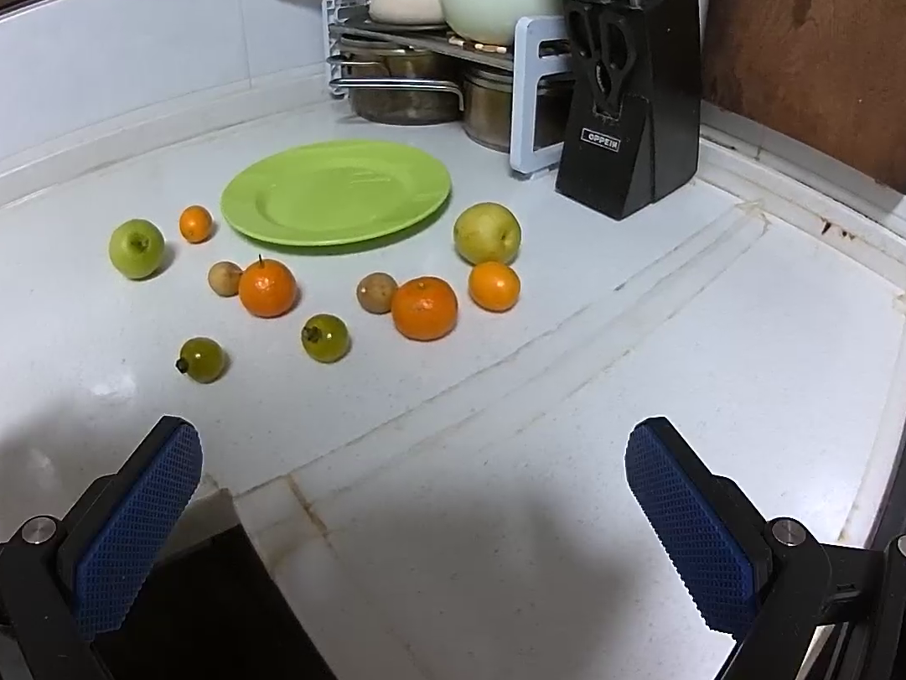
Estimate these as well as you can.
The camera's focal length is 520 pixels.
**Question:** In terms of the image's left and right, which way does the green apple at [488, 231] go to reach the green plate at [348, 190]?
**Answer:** left

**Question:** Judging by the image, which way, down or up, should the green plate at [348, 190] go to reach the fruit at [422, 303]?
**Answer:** down

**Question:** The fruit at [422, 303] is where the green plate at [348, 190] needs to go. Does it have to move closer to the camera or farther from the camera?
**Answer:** closer

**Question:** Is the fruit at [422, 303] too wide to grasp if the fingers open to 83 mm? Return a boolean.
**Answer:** false

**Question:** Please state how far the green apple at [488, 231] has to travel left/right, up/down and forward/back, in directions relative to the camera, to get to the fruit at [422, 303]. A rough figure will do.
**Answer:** left 49 mm, down 49 mm, back 56 mm

